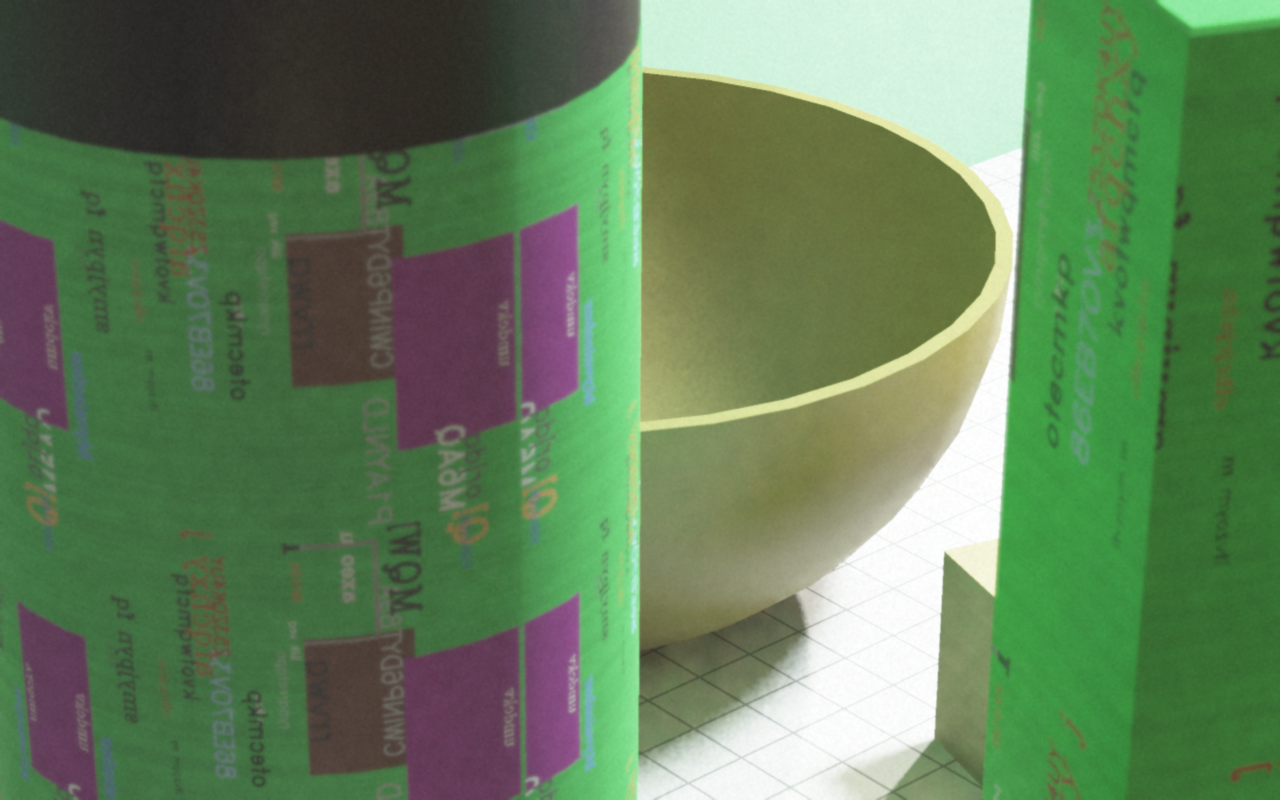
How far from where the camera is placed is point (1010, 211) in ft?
2.488

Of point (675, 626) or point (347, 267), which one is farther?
point (675, 626)

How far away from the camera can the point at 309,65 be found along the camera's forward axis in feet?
1.234

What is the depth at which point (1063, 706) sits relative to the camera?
401 mm

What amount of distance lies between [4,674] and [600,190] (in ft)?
0.337

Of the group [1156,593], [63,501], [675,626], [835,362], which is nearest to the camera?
[1156,593]

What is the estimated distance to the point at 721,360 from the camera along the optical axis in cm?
65.0

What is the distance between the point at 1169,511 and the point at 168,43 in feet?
0.402

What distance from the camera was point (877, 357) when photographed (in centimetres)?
62.7

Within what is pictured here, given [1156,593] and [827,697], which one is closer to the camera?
[1156,593]

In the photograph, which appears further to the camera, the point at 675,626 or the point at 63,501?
the point at 675,626

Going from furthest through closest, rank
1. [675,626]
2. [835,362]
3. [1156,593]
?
[835,362] → [675,626] → [1156,593]

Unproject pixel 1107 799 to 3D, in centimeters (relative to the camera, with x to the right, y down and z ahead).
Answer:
(5.4, 4.7, 39.3)

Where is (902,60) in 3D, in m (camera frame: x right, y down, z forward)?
(0.059, -0.076, 0.753)

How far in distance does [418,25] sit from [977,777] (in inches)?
8.48

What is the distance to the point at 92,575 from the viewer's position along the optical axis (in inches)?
16.22

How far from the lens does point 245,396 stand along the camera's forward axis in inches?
15.51

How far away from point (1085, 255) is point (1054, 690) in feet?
0.187

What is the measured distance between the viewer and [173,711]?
41.6cm

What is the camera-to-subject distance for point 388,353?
0.394 m

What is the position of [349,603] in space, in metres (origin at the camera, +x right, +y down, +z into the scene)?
(-0.035, 0.025, 0.407)

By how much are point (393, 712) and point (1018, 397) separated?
0.282ft

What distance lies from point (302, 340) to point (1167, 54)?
0.106m
